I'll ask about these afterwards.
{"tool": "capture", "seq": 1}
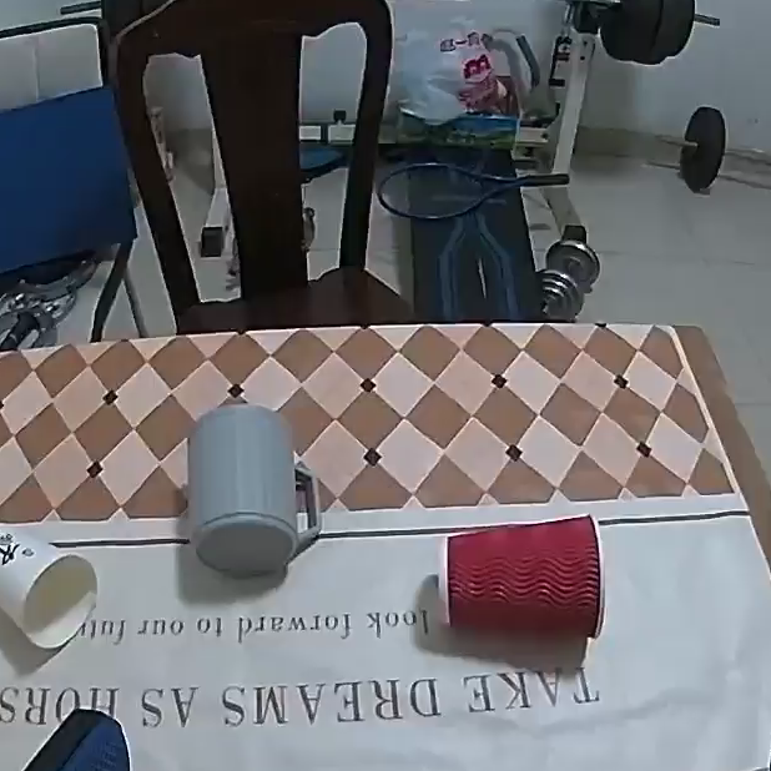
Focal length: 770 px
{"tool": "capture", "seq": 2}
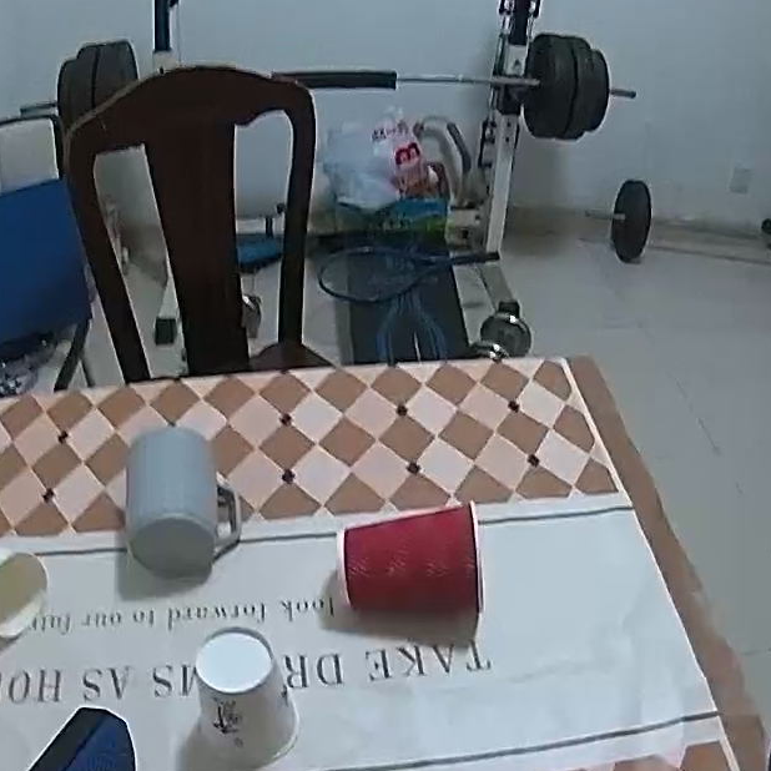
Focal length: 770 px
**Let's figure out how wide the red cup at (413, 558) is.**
Best guess: 100 millimetres.

